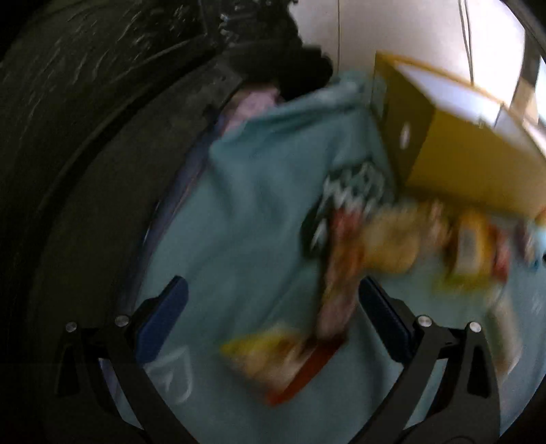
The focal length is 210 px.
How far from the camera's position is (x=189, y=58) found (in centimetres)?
21.6

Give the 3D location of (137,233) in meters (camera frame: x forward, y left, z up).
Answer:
(0.151, 0.115, -0.013)

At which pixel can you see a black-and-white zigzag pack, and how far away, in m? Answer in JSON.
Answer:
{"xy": [344, 198], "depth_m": 0.193}

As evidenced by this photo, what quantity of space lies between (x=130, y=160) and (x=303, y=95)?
0.964ft

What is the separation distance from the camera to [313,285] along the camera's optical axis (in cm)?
15.4

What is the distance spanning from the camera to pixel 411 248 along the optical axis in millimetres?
139

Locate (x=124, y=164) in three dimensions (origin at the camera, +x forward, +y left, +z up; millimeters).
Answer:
(147, 132, 48)

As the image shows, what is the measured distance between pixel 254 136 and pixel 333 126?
0.105 meters

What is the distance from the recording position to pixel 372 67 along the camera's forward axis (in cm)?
29.5

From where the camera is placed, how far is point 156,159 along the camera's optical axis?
6.85 inches

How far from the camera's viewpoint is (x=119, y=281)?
0.429 feet

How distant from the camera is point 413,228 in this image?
14.4cm

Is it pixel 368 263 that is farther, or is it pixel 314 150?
pixel 314 150

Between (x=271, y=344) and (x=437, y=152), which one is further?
(x=437, y=152)

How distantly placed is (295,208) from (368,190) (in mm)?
82

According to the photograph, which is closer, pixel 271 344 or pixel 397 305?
pixel 397 305

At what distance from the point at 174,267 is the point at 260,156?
154 mm

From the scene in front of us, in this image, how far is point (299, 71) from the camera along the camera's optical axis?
28.3 cm
